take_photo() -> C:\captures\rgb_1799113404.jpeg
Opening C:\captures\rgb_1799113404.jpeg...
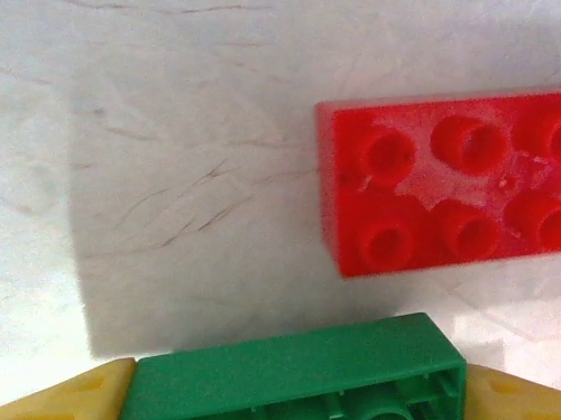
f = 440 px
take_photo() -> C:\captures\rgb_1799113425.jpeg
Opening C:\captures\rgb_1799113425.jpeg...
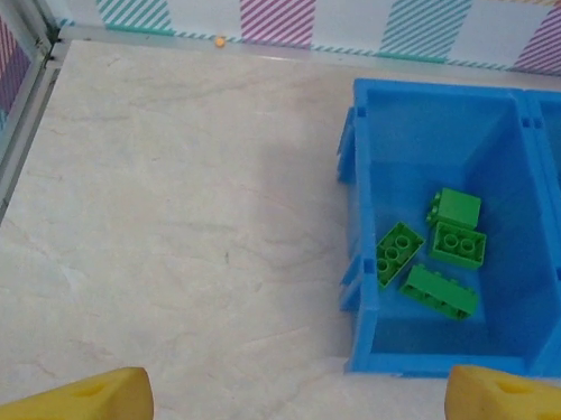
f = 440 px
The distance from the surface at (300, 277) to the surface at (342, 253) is 49 millimetres.
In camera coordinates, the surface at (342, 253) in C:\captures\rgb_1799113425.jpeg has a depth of 430 millimetres.
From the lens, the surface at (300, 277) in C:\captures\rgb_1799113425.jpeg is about 418 millimetres away.
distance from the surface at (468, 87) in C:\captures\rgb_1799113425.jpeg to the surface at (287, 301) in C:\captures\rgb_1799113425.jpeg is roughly 250 millimetres
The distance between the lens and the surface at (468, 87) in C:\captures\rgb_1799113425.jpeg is 382 millimetres.
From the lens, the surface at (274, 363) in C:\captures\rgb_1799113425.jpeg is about 383 millimetres away.
